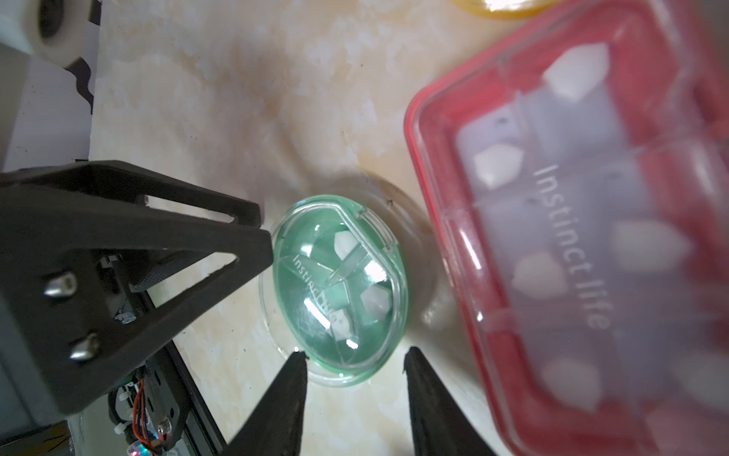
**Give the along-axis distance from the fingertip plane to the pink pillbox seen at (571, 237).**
0.9cm.

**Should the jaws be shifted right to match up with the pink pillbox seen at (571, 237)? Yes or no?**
Yes.

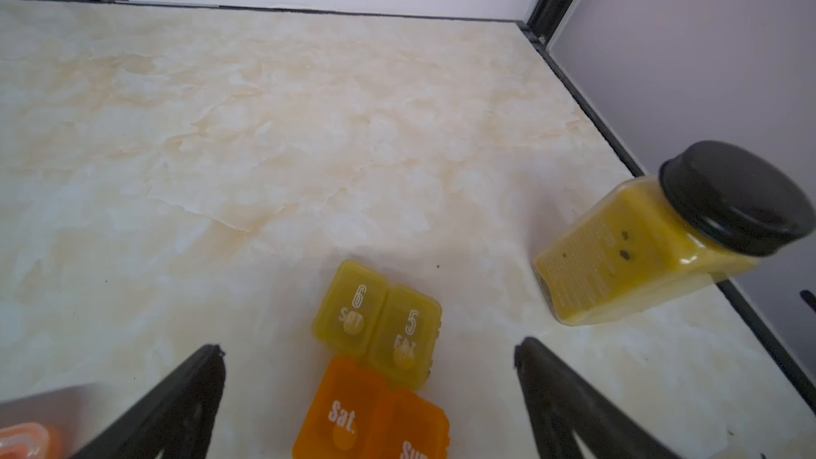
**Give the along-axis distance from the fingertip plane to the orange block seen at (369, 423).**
1.5cm.

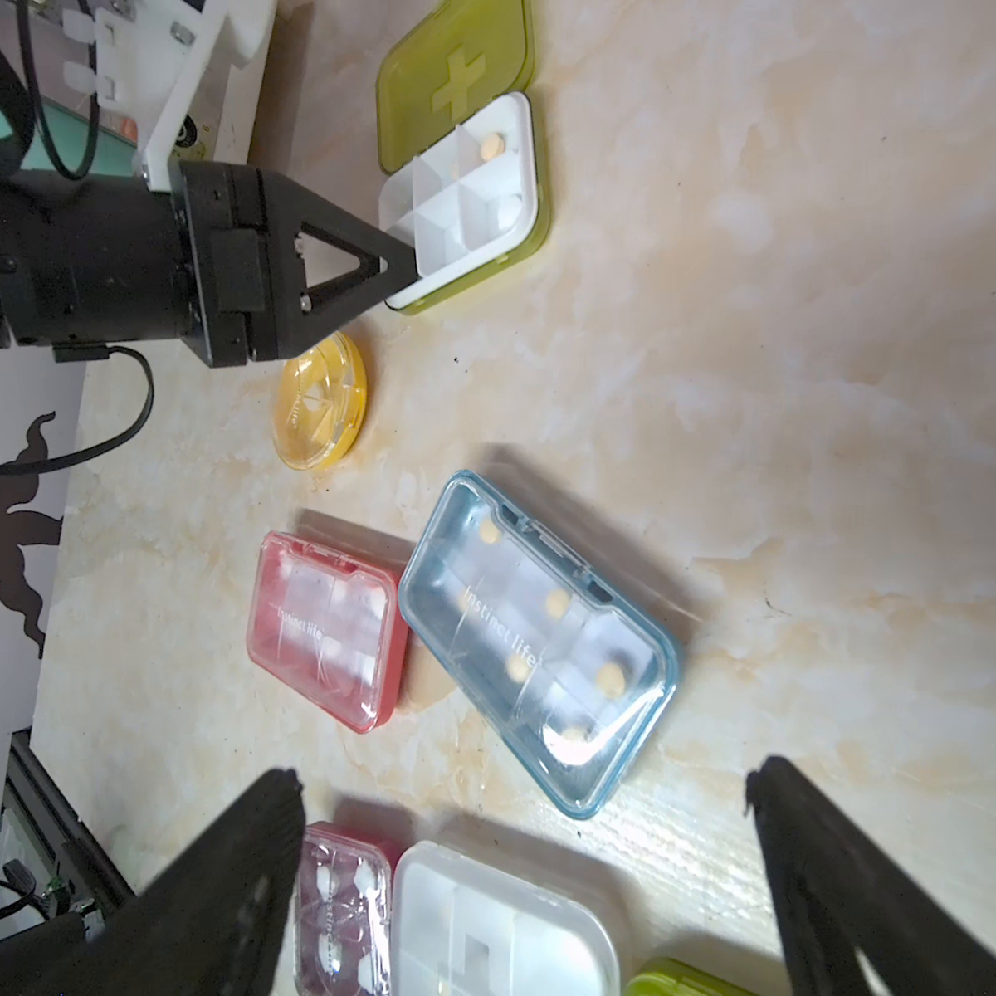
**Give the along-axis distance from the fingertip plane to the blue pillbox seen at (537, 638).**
9.8cm.

